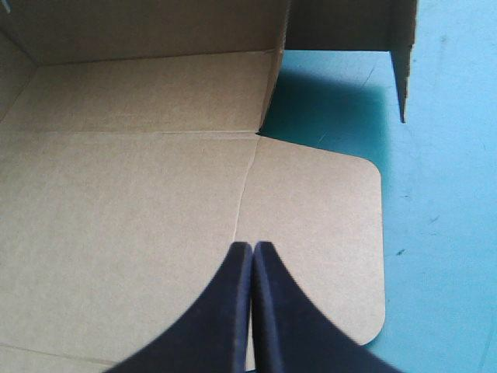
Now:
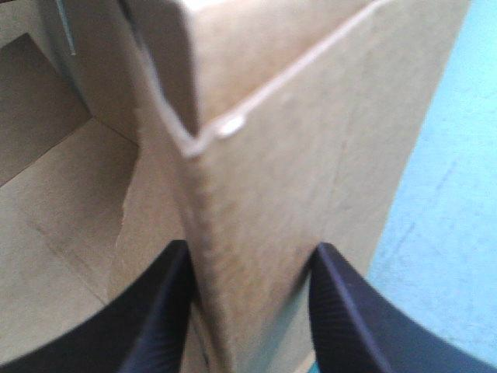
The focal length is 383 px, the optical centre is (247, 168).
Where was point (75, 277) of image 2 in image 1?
[56, 101]
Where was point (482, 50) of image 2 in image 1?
out of view
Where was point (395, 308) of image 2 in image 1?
on the gripper
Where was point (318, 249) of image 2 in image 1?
on the gripper
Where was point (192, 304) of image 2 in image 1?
on the gripper
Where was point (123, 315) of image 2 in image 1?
on the gripper
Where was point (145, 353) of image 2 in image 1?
on the gripper
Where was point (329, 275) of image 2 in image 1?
on the gripper
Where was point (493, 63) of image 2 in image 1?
out of view
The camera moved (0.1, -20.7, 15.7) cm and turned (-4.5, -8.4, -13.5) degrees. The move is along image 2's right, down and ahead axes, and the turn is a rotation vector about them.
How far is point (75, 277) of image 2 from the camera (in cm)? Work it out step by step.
Match in image 1: (56, 101)
Lens distortion: small
Corrected for the turn = (56, 101) rotated by (4.5, 8.4, 13.5) degrees = (141, 39)
Disparity in y = 39 - 277 = -238 px
Pixels from centre = 39 - 168 = -129 px
Depth = (focal length * move down - pixels from centre * move ahead) / disparity = (383 * (-20.7) - (-129) * 15.7) / (-238) = (-7928.1 - (-2025.3)) / (-238) = -5902.8 / (-238) = 24.8 cm
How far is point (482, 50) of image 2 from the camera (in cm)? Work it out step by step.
Match in image 1: out of view, so can't triangulate
Estimated depth: about 31.7 cm
